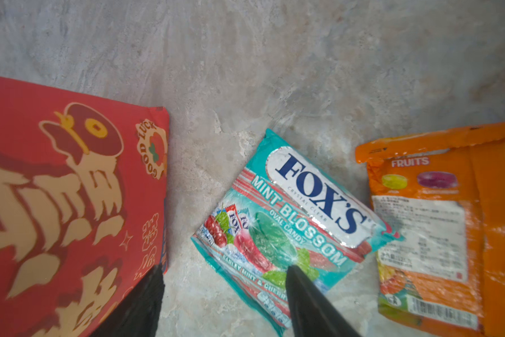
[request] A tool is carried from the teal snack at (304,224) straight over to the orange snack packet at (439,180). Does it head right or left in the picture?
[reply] right
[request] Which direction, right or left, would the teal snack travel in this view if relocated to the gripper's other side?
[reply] left
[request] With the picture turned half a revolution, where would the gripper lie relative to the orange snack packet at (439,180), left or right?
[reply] right
